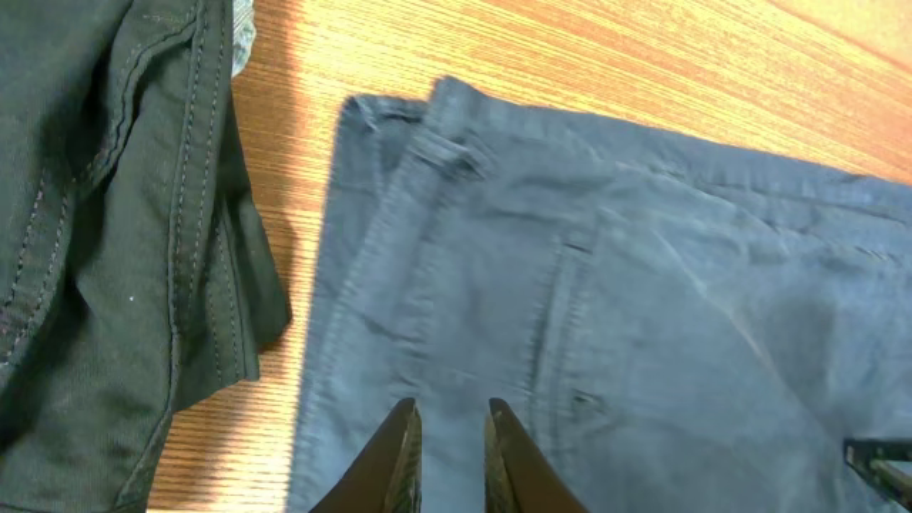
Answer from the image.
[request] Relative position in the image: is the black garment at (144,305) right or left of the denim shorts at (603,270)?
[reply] Left
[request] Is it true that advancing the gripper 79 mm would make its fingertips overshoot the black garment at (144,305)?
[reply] Yep
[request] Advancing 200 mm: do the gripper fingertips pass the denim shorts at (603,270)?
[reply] Yep
